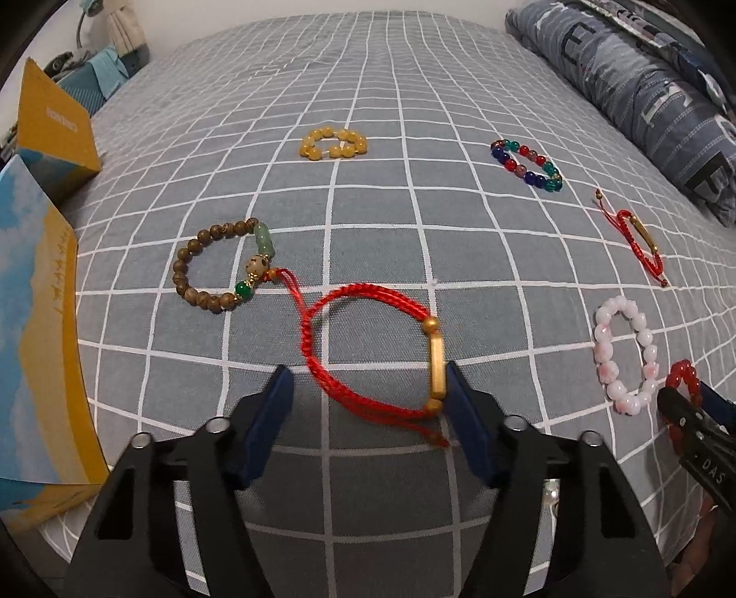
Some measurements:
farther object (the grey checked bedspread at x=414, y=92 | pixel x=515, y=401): The grey checked bedspread at x=414, y=92
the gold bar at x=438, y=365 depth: 4.4 inches
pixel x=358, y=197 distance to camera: 6.4 inches
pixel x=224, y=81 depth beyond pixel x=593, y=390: 9.8 inches
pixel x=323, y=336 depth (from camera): 4.8 inches
